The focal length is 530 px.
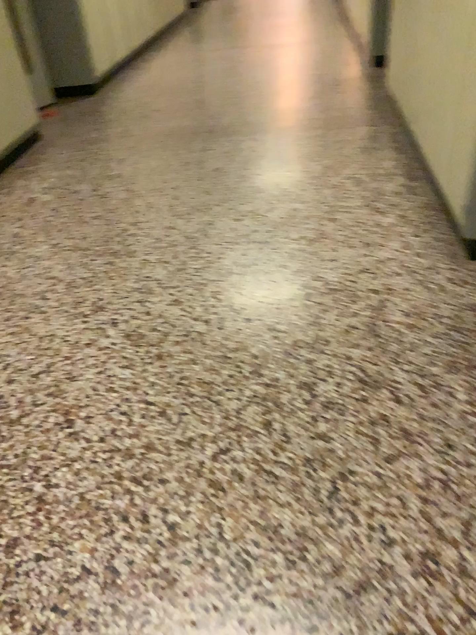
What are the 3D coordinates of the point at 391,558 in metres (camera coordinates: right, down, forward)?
(0.36, 0.57, 1.22)

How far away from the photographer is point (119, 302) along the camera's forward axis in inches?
86.0

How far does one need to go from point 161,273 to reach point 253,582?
1438 millimetres

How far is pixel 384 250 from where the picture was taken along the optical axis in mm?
2328

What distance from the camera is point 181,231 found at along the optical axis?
2.66 metres

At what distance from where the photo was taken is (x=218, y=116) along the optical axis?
14.1 feet

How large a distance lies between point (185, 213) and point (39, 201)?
99cm

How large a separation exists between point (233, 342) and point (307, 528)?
770 millimetres

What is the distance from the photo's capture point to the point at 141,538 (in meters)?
1.32

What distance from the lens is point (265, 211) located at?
2.77 meters

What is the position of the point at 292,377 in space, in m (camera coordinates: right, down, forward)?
(0.18, 0.22, 1.73)

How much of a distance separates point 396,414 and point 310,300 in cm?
65

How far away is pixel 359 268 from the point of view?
88.0 inches

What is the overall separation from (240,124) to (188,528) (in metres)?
3.41

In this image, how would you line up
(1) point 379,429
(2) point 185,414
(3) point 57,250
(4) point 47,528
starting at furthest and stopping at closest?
(3) point 57,250 → (2) point 185,414 → (1) point 379,429 → (4) point 47,528

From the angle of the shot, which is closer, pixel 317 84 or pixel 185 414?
pixel 185 414

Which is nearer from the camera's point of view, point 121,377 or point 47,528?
point 47,528

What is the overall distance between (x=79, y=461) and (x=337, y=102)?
3.73 meters

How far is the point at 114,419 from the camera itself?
1.66 metres

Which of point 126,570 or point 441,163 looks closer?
point 126,570

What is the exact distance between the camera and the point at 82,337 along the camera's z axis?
2.01 m

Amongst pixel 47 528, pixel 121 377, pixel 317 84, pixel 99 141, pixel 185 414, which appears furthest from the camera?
pixel 317 84

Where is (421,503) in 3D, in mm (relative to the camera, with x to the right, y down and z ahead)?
(460, 481, 1316)
